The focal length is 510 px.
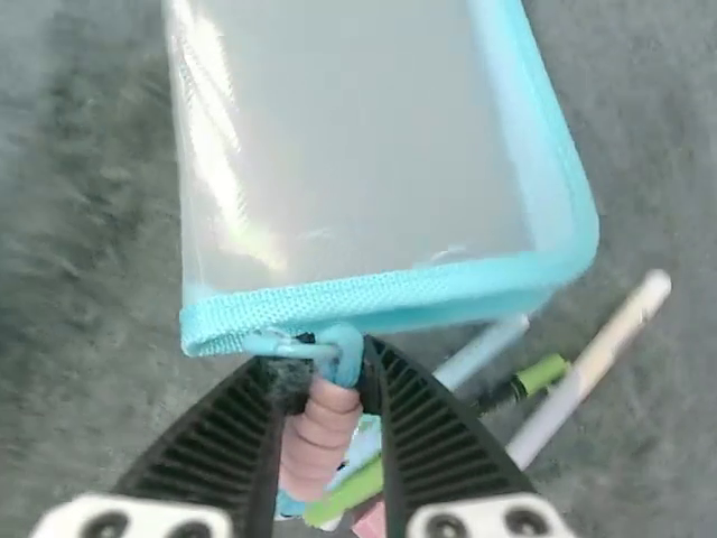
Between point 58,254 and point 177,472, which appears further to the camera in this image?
point 58,254

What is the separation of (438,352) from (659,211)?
0.425 feet

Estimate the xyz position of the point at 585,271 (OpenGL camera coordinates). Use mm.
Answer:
(115, -4, -252)

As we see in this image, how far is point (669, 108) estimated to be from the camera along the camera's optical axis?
0.249 metres

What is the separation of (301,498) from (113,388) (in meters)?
0.140

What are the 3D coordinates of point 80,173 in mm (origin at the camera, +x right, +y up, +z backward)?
(-121, 40, -226)

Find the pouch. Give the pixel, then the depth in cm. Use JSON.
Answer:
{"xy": [359, 168], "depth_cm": 22.4}

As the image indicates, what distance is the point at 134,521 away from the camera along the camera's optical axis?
73mm

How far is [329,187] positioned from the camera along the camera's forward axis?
216 mm

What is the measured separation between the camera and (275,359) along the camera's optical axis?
0.386ft

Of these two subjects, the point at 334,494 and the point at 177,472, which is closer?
the point at 177,472

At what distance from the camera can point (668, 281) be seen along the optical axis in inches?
10.06

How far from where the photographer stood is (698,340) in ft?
0.851

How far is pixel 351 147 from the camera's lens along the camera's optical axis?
224 millimetres

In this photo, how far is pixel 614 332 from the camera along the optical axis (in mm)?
254

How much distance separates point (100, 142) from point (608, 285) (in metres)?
0.249

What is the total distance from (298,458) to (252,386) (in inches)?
1.07
